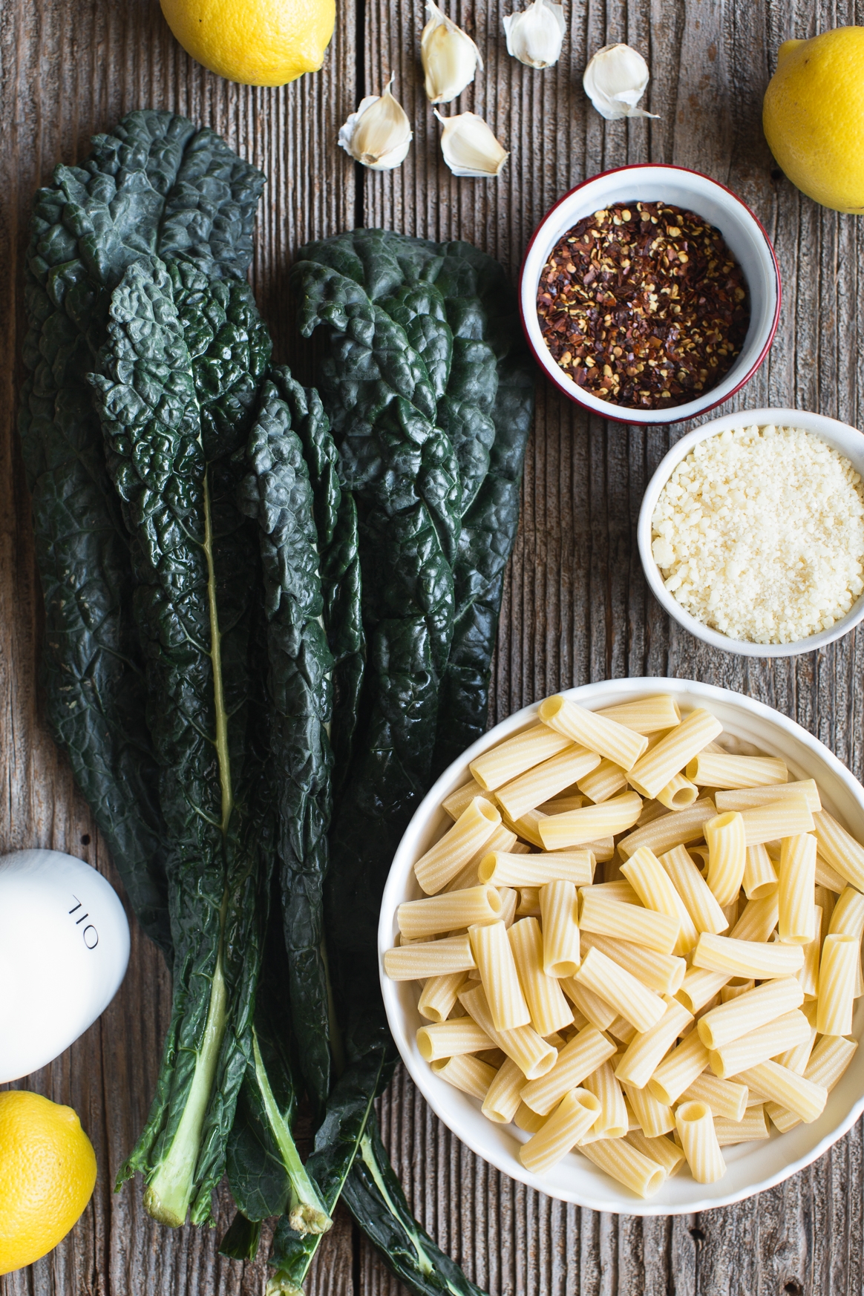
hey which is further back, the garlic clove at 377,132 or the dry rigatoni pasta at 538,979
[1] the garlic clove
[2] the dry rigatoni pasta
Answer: 1
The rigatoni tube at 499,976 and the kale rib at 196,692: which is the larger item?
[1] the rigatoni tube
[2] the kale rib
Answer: 2
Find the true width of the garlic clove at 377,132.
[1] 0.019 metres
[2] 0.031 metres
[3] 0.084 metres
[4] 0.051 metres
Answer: 2
